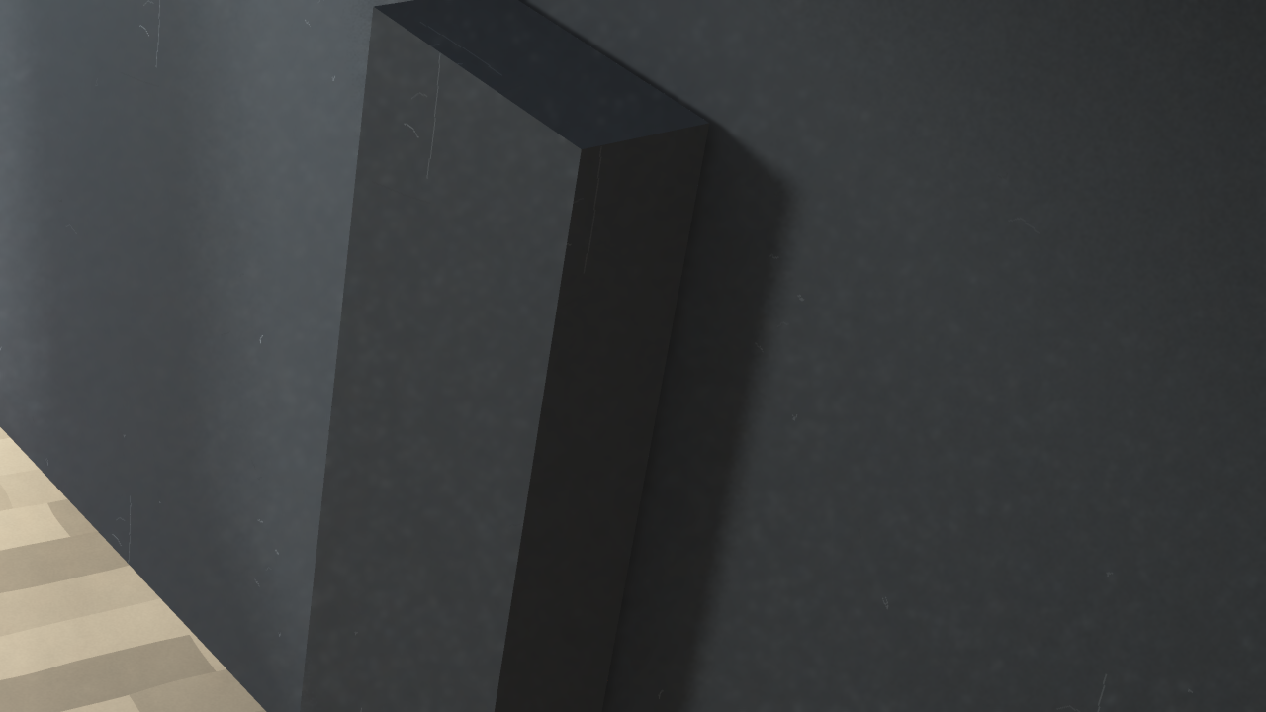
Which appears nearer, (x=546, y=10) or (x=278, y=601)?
(x=546, y=10)

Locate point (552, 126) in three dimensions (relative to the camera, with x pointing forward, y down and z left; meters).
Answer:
(0.361, -0.034, 0.012)

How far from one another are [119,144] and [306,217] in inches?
2.95

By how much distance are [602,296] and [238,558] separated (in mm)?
179

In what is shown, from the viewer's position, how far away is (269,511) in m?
0.510

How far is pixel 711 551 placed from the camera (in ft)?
1.298

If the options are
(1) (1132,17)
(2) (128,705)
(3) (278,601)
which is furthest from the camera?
(2) (128,705)

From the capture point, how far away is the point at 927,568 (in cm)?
35.7

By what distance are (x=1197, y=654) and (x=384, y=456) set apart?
0.506 ft

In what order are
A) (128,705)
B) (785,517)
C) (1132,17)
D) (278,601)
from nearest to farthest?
(1132,17) → (785,517) → (278,601) → (128,705)

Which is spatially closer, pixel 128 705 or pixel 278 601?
pixel 278 601

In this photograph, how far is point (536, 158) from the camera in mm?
365

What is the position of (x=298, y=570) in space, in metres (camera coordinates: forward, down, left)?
(0.506, 0.045, 0.070)

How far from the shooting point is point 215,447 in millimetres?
523

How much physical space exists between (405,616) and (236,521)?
10.9cm

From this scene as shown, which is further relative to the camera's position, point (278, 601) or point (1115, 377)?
point (278, 601)

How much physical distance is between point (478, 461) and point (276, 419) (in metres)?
0.115

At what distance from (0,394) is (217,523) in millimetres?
105

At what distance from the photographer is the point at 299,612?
0.510m

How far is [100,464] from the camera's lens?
22.43 inches

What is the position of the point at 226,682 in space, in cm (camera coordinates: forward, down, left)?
(67.9, 9.1, 11.3)

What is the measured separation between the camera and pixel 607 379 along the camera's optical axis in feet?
1.262

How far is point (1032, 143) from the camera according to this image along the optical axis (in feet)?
1.060
